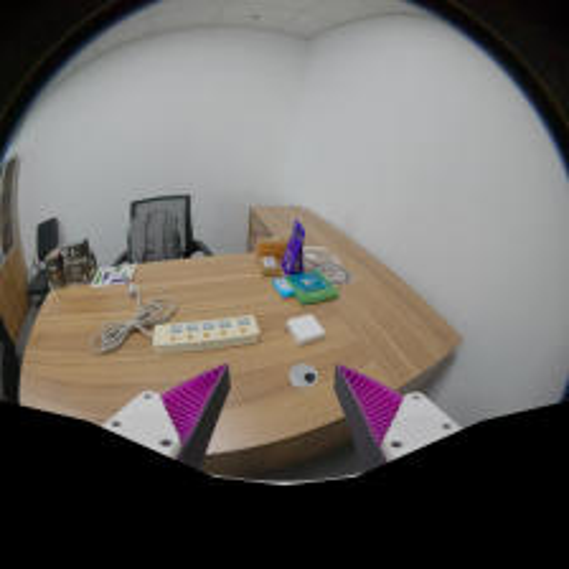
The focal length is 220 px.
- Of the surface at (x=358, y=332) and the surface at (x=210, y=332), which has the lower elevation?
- It's the surface at (x=358, y=332).
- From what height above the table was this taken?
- The camera is at 430 millimeters.
